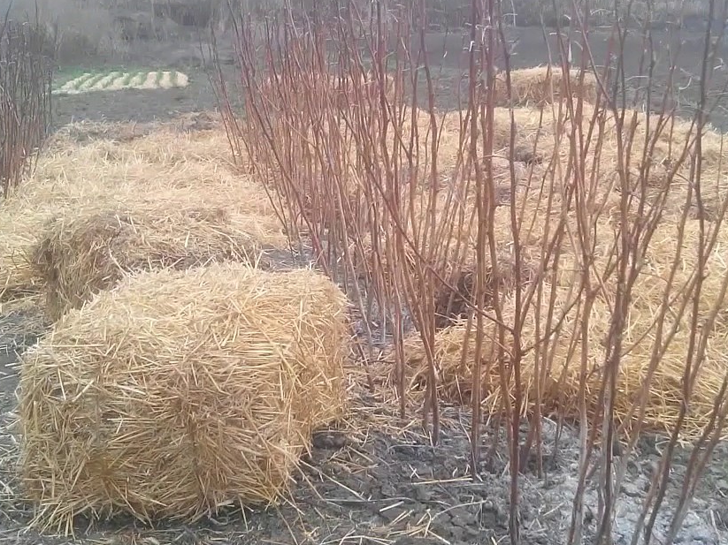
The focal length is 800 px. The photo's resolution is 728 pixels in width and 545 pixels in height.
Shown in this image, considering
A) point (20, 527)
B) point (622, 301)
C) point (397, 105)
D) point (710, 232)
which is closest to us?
point (622, 301)

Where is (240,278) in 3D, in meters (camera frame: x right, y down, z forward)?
(-0.37, 0.02, 2.36)

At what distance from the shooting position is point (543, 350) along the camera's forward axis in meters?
1.83

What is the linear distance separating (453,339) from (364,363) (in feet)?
0.98

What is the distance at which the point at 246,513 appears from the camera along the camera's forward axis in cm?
201

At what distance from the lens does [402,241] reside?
2265 mm

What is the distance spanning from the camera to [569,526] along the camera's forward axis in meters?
1.95

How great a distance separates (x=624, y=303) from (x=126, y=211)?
2430mm

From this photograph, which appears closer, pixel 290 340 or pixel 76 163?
pixel 290 340

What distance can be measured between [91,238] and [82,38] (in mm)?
7476

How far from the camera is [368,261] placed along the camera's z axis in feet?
9.22

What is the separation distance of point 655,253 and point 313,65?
5.33 feet

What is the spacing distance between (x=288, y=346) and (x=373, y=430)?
410mm

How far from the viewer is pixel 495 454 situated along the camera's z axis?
2.15m

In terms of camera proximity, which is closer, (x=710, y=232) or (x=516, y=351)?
(x=516, y=351)

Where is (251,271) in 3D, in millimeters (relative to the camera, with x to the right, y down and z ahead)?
(-349, -3, 2455)

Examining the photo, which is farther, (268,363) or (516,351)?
(268,363)

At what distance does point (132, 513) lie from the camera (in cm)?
196

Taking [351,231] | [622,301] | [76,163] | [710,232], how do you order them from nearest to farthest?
[622,301]
[351,231]
[710,232]
[76,163]

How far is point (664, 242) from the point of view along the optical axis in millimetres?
3549

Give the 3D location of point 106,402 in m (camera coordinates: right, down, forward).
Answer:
(-0.63, 0.32, 1.91)

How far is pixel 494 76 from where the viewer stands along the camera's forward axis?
1651mm

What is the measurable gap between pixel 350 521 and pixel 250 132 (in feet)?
10.7
